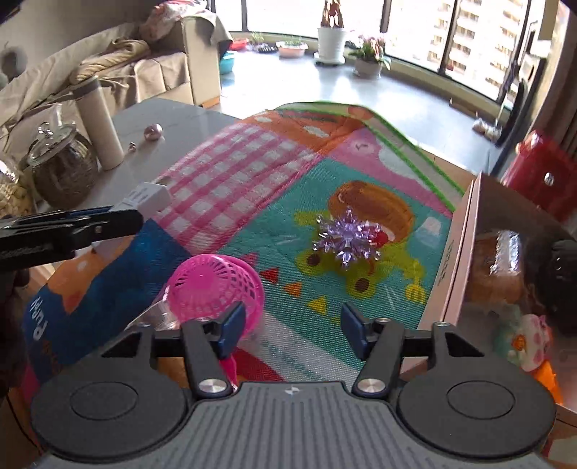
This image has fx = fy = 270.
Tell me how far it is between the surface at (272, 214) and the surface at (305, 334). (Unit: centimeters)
12
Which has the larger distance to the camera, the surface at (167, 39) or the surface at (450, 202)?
surface at (167, 39)
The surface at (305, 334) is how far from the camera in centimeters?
19
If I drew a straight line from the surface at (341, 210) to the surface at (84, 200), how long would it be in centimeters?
53
